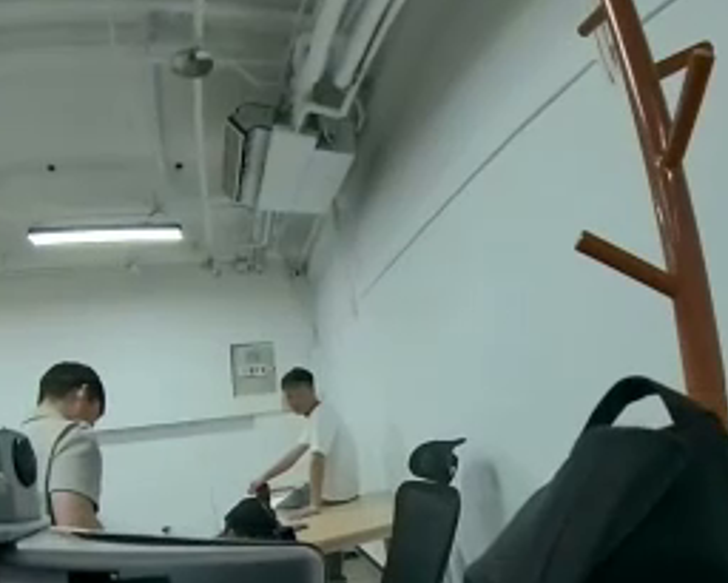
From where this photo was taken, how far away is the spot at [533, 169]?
4 ft.
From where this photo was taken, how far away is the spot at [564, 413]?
4 ft.
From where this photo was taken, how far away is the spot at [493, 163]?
5 ft.
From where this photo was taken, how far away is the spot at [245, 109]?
8 ft.
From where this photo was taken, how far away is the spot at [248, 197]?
10 ft.
